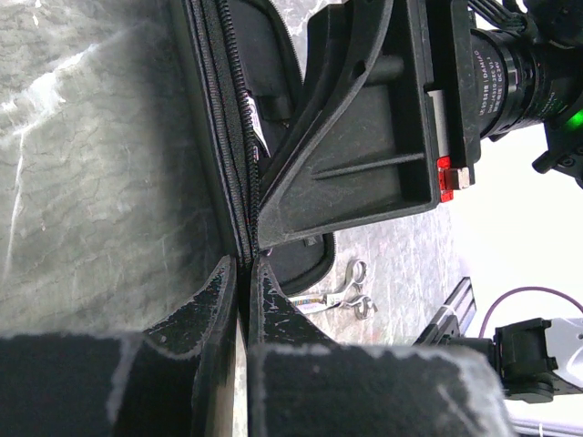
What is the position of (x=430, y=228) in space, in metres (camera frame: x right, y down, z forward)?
(0.216, 0.017, 0.630)

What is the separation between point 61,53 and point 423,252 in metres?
0.518

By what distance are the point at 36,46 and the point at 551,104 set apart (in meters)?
0.260

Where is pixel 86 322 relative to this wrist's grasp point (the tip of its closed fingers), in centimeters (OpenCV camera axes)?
(-7.2, 2.7, 1.5)

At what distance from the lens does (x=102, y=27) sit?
192 mm

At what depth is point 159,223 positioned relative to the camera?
204 mm

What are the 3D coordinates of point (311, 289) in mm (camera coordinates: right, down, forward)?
(16, 57, 317)

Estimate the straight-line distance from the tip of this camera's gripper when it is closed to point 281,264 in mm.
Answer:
134

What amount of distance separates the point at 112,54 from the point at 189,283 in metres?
0.127

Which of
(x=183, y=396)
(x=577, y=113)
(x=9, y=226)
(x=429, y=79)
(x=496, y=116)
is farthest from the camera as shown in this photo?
(x=577, y=113)

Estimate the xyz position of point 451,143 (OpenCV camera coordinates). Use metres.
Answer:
(0.070, -0.033, 0.177)

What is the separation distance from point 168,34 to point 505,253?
28.73 inches

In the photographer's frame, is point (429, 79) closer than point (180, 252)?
Yes

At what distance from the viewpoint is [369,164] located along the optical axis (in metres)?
0.167

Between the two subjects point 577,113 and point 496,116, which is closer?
point 496,116

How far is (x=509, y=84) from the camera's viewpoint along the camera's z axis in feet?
0.644

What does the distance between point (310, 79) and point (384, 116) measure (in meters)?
0.043

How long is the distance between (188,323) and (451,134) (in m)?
0.143

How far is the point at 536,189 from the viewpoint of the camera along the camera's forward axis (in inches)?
28.13

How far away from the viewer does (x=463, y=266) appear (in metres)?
0.783

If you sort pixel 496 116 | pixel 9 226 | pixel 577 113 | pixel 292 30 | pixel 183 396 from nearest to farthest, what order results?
pixel 183 396 < pixel 9 226 < pixel 496 116 < pixel 577 113 < pixel 292 30

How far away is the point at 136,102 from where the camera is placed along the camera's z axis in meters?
0.203

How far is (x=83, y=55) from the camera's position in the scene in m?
0.181

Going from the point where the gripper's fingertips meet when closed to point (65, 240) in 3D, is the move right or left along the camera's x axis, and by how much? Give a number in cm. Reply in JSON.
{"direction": "left", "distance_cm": 8.1}

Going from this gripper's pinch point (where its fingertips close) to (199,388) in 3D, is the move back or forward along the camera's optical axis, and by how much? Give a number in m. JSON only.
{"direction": "back", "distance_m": 0.101}

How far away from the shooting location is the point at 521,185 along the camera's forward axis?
72.6cm

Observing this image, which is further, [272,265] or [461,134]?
[272,265]
